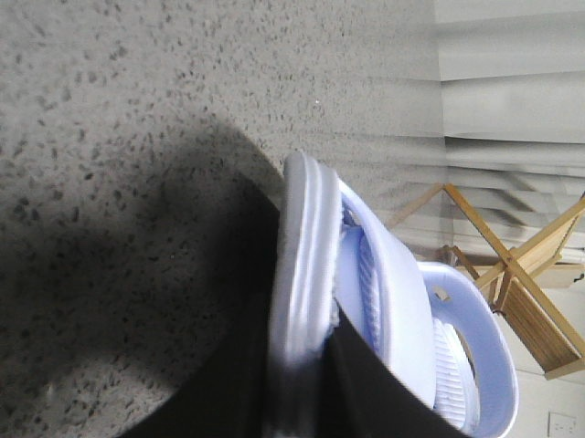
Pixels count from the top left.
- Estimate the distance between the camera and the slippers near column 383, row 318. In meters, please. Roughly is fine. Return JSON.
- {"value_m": 0.13}
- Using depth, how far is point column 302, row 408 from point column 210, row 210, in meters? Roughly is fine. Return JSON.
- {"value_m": 0.09}
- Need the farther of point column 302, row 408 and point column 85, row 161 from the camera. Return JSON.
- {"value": "point column 85, row 161"}
